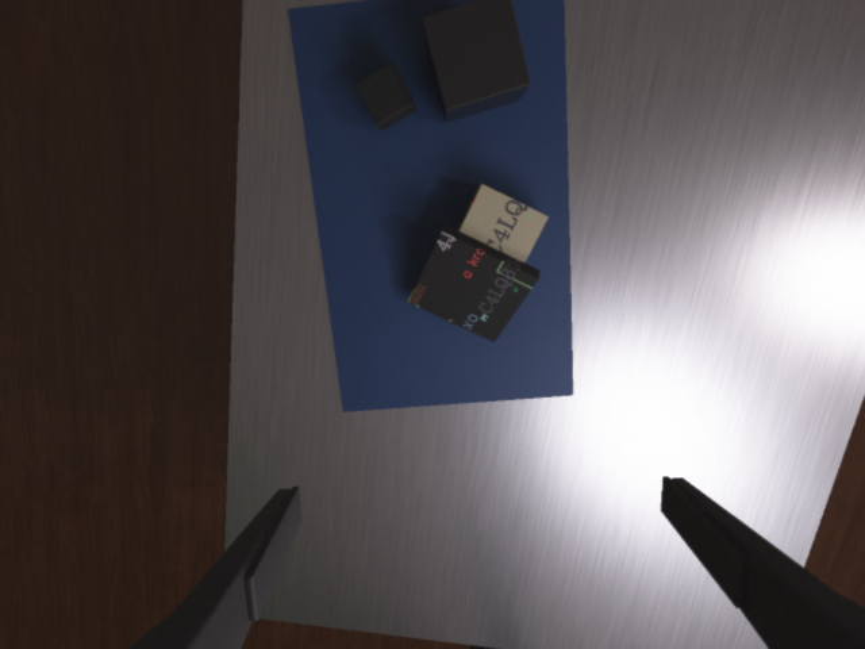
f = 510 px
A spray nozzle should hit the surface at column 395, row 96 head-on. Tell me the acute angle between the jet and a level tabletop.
approx. 90°

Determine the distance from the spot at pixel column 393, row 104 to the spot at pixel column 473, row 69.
approx. 62 millimeters

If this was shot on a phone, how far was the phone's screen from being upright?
approx. 76°

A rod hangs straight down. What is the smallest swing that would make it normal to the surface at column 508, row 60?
approx. 0°

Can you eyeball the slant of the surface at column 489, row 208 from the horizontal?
approx. 0°

